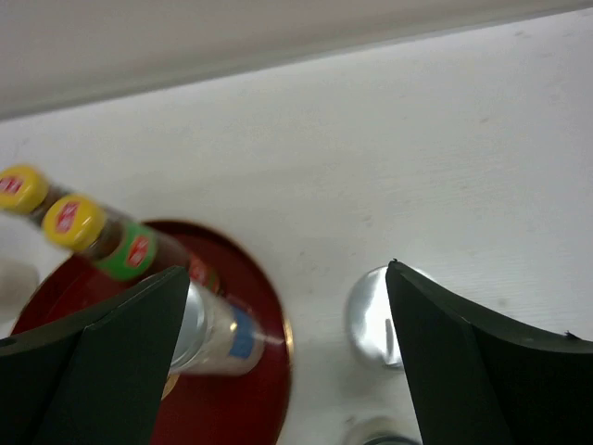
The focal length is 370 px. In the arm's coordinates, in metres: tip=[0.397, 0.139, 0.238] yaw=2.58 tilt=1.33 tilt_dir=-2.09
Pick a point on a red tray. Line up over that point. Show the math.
Red tray: at (205, 410)
Where the gripper would land: (336, 345)
Offset right in the picture ≈ -0.125 m
Offset up in the picture ≈ -0.054 m
Picture right, in the arm's axes = (cos(yaw), sin(yaw)) = (cos(2.58), sin(2.58)) = (-0.846, 0.533)
Picture up, in the arm's axes = (-sin(yaw), cos(yaw)) = (-0.533, -0.846)
Move = offset right × picture right + offset up × picture up = -0.125 × (-0.846, 0.533) + (-0.054) × (-0.533, -0.846) = (0.135, -0.021) m
Target = tip + move = (0.397, 0.139) + (0.135, -0.021) = (0.532, 0.118) m
Length of the move = √(0.135² + (-0.021)²) = 0.137 m
Lined up before the move (within 0.02 m)? 0.137 ≥ 0.02, so no
